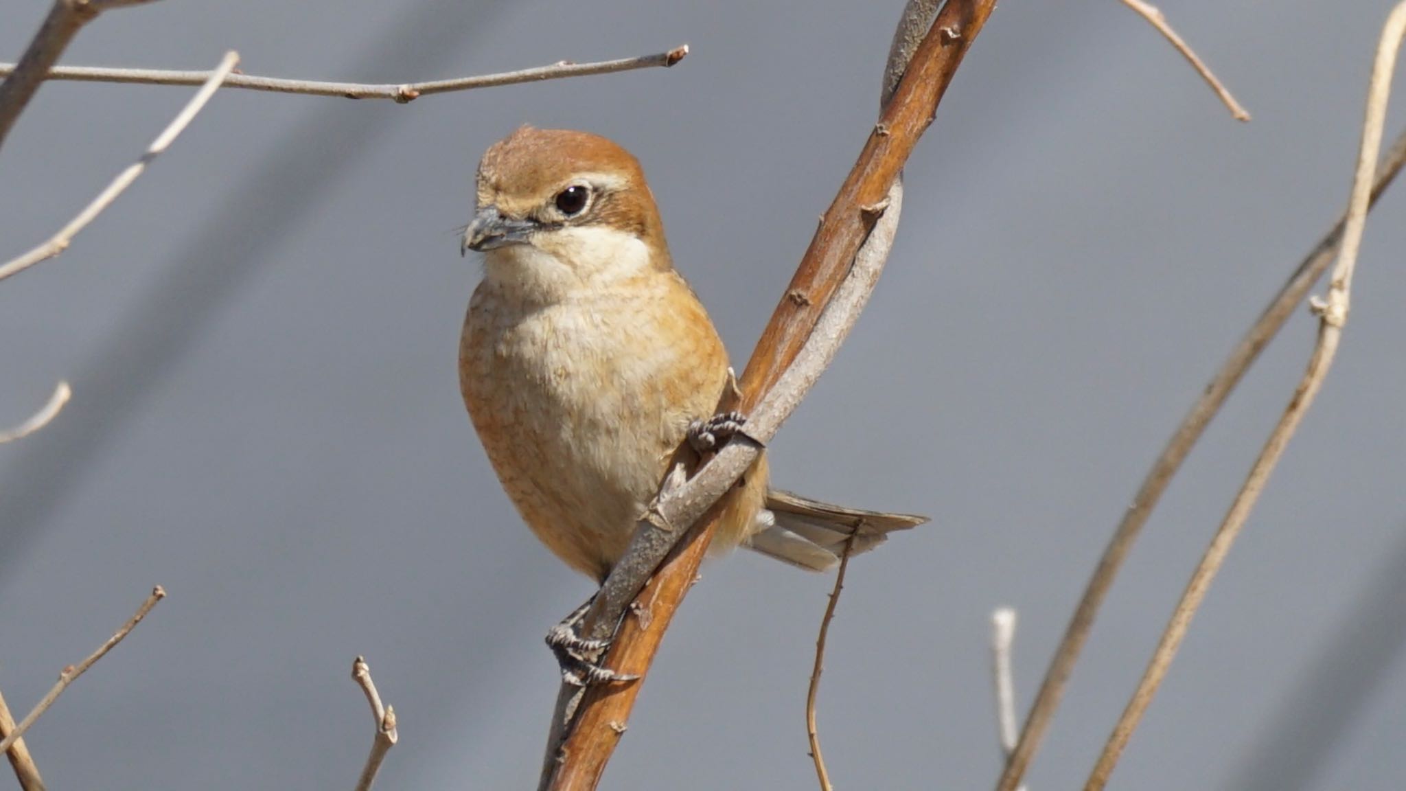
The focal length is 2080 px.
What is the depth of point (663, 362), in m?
0.38
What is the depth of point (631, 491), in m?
0.38
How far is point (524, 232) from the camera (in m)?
0.38
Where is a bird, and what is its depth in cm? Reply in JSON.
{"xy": [606, 362], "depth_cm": 37.7}
